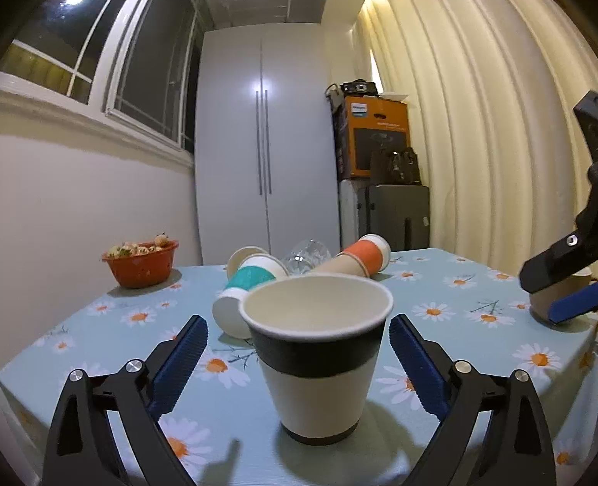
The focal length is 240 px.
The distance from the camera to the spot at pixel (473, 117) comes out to 75.6 cm.
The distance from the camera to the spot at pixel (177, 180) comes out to 132.6 cm.
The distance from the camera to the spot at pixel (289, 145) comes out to 158.1 cm.
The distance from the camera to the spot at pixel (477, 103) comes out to 68.8 cm.
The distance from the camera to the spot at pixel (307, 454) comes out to 9.6 cm.
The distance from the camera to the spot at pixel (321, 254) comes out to 36.8 cm.
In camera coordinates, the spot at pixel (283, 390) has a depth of 9.5 cm.
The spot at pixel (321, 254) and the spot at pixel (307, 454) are 29.2 cm apart.
